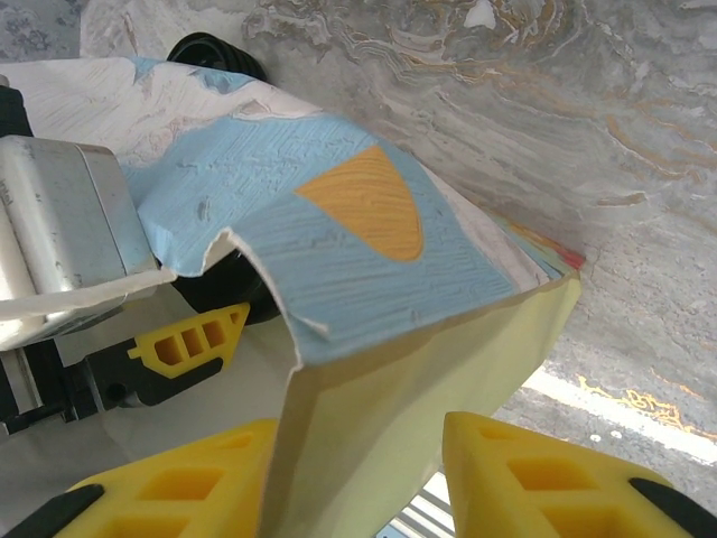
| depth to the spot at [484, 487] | 6.5 cm |
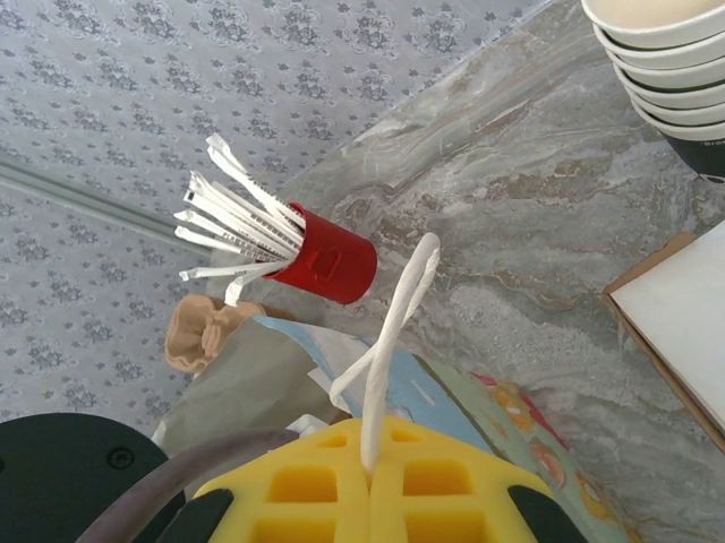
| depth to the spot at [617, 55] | 22.7 cm |
